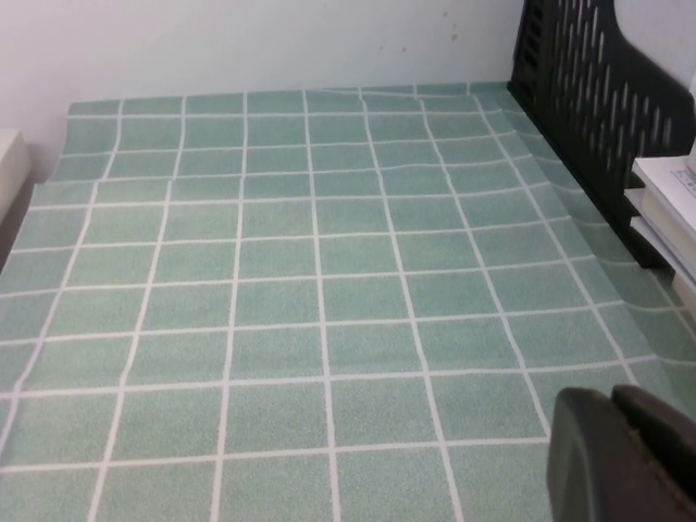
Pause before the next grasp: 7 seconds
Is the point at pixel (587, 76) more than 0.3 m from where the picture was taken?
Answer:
yes
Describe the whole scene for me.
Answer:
A green surface with a grid of white lines fills most of the view, and its middle is empty. A black panel with holes and some white items are on the right, with a pale object at the left edge and a light wall behind. Part of a dark gripper shows in the lower right corner.
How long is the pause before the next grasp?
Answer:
The pause is 7 seconds.
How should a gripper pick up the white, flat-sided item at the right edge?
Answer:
Grip it gently by its sides.
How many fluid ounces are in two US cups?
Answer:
16 fluid ounces
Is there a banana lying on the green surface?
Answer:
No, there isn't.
